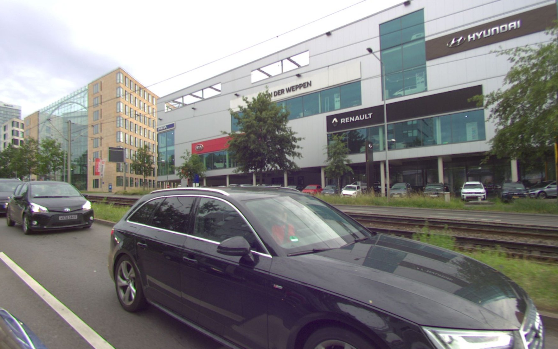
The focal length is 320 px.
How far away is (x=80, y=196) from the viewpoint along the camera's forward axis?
1002cm

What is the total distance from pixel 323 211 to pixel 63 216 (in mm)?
8474

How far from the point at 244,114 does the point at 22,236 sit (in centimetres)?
2533

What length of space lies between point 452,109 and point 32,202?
110ft

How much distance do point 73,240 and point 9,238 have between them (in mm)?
1788

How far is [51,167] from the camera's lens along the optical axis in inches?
2710

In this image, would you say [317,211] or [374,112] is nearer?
[317,211]

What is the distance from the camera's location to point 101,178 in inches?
2815

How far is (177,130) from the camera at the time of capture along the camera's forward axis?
2391 inches

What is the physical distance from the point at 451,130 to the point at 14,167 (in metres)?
94.0

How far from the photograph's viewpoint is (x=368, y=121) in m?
36.7

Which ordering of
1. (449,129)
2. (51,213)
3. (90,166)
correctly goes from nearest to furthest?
(51,213), (449,129), (90,166)

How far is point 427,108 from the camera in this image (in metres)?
32.7

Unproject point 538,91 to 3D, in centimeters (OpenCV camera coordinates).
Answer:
(1446, -449, 1778)

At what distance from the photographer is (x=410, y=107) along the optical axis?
3380 centimetres

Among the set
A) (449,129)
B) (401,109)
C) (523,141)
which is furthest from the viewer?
(401,109)

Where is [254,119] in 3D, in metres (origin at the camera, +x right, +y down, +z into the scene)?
(-2.43, -5.26, 31.24)

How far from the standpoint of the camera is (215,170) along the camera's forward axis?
175ft

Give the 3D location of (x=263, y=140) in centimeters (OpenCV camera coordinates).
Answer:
(-179, -394, 3759)

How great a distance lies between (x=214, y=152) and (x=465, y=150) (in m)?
37.0

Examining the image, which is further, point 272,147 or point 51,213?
point 272,147

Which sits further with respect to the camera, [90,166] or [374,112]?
[90,166]

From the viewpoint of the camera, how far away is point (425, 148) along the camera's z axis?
108ft
